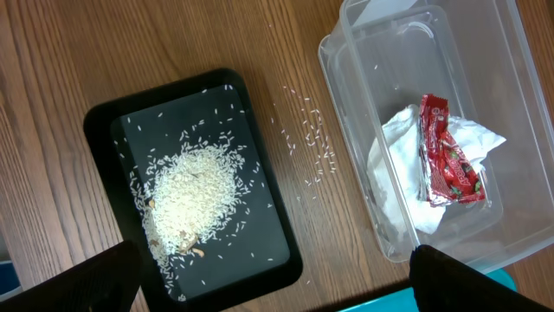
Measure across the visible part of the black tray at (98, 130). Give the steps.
Physical span ≈ 19.3 cm
Opposite edges: (117, 221), (272, 170)
Span in the image = sqrt((272 - 117)^2 + (221 - 170)^2) = 163 px
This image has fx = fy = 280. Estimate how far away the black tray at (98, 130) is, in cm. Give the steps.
Depth = focal length * physical span / span in the image = 280 * 19.3 / 163 = 33.2 cm
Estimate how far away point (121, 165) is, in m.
0.347
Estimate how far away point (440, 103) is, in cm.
31.9
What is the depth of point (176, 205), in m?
0.356
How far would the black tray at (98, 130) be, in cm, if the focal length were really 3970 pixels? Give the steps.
Depth = focal length * physical span / span in the image = 3970 * 19.3 / 163 = 470.1 cm
